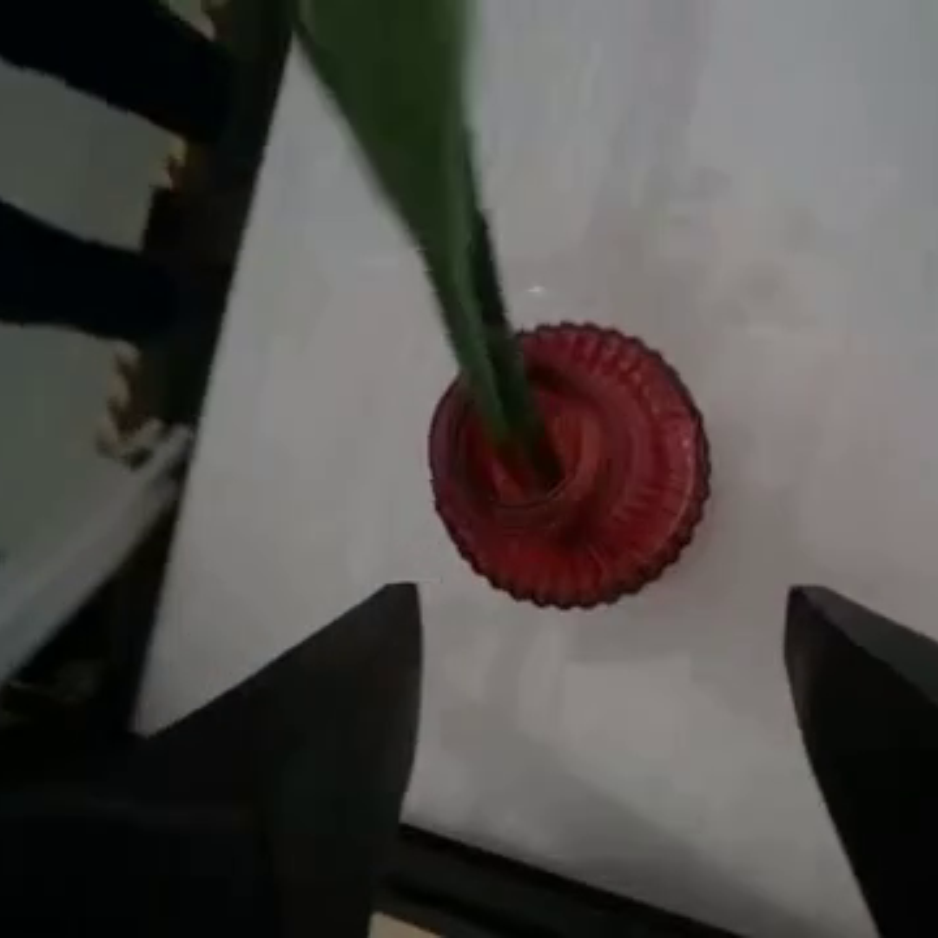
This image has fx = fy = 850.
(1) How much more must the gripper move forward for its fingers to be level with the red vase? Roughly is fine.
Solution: approximately 0.05 m
